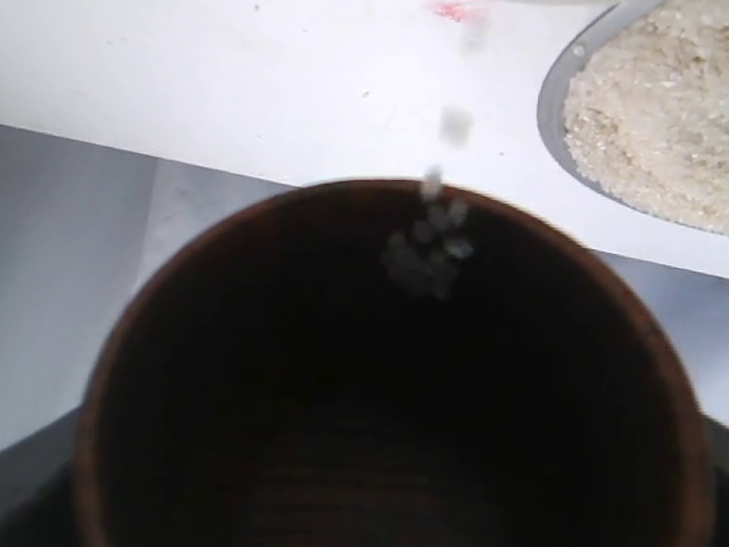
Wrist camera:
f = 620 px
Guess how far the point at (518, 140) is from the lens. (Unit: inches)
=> 13.4
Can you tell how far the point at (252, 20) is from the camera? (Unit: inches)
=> 11.1
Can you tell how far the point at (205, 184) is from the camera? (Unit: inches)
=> 26.0
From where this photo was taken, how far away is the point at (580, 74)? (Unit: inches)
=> 7.6
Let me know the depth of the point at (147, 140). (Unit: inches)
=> 19.1
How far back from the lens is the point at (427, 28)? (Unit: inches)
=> 10.1
